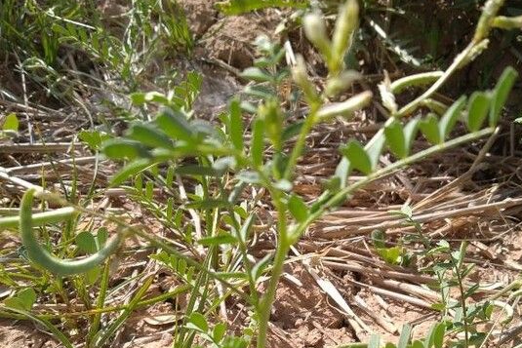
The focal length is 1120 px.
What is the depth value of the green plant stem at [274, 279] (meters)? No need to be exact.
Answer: ~0.36m.
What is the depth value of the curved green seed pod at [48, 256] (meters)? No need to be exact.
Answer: ~0.34m.
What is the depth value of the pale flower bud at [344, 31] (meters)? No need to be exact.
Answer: ~0.30m.
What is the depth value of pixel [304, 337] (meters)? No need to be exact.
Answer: ~0.54m.
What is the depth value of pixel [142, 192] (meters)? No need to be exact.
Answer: ~0.50m.
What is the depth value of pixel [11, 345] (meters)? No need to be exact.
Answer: ~0.53m.
